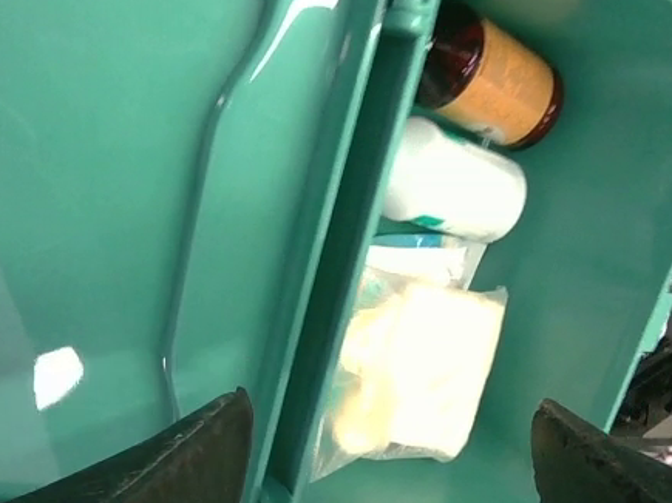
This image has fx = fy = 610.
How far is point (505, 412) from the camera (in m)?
0.313
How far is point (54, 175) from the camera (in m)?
0.151
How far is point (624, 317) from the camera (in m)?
0.264
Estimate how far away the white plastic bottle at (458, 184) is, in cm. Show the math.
Real span: about 4.1 cm
Opposite edges: (446, 231), (469, 143)
Apparent span = sqrt((469 - 446)^2 + (231 - 143)^2) = 91 px
Distance = focal length * real span / apparent span = 610 * 4.1 / 91 = 27.5 cm
